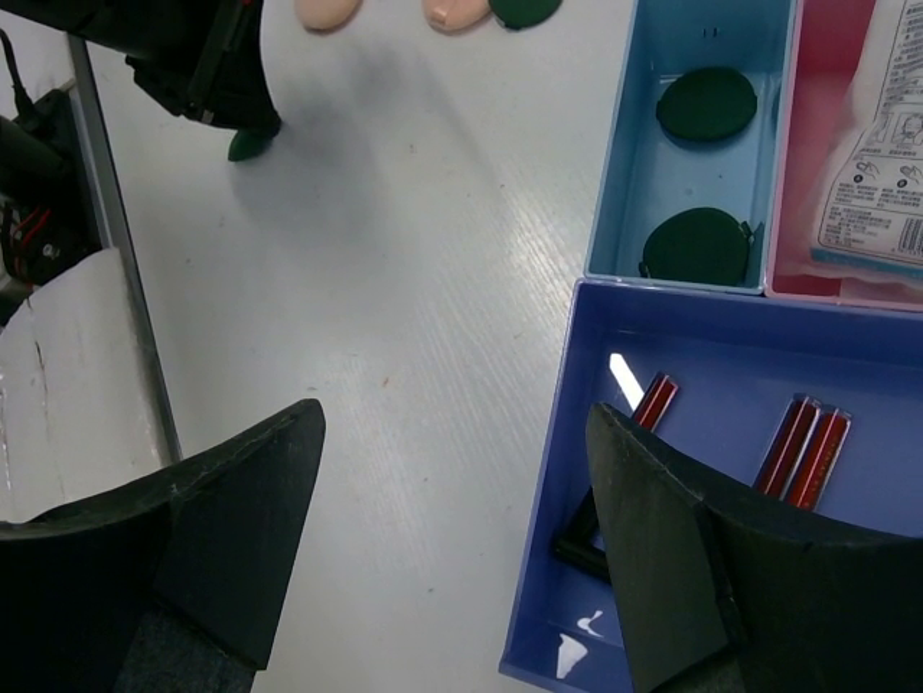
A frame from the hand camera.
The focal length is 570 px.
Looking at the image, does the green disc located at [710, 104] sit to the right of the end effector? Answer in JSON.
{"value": true}

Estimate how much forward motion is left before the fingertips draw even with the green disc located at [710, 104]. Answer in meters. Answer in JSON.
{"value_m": 0.227}

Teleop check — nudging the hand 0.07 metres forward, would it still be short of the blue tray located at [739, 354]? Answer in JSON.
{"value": true}

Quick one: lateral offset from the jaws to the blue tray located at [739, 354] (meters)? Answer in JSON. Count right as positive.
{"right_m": 0.139}

